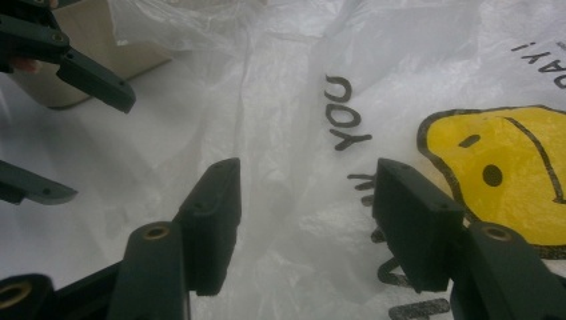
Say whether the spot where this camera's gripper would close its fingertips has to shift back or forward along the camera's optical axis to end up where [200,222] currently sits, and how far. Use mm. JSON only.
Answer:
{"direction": "back", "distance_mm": 43}

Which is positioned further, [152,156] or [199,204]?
[152,156]

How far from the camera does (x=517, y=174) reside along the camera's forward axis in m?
0.156

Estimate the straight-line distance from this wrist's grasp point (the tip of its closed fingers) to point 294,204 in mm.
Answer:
65

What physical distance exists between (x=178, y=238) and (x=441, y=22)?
32.1 cm

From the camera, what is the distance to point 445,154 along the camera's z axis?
17.9 cm

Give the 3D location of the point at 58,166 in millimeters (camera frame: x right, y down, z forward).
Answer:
(-163, 4, 209)

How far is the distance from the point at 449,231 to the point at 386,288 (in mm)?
77

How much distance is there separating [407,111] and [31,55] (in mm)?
235

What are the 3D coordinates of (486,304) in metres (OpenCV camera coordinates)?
(0.038, 0.027, 0.054)

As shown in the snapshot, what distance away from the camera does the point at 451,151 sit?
0.583ft

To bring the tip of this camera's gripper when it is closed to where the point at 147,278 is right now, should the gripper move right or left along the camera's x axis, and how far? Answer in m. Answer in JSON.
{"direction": "left", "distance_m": 0.034}

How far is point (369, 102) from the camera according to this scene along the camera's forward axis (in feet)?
0.730

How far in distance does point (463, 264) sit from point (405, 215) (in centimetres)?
1.9

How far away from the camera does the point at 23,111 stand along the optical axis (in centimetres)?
24.6

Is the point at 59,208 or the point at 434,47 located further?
the point at 434,47

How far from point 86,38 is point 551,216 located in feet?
1.036

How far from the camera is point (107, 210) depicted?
184 millimetres

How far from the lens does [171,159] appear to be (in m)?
0.206

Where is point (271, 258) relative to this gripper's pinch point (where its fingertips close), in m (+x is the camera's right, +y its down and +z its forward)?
(-0.015, 0.046, 0.042)

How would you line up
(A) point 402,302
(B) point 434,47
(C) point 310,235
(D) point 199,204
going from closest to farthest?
(D) point 199,204, (A) point 402,302, (C) point 310,235, (B) point 434,47

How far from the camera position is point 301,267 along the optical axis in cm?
14.8

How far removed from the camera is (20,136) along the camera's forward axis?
22.8 centimetres

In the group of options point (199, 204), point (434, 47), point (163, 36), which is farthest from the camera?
point (434, 47)

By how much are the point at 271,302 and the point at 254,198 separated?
0.061 meters

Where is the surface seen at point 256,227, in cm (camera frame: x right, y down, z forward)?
(-1.5, 3.9, 16.8)
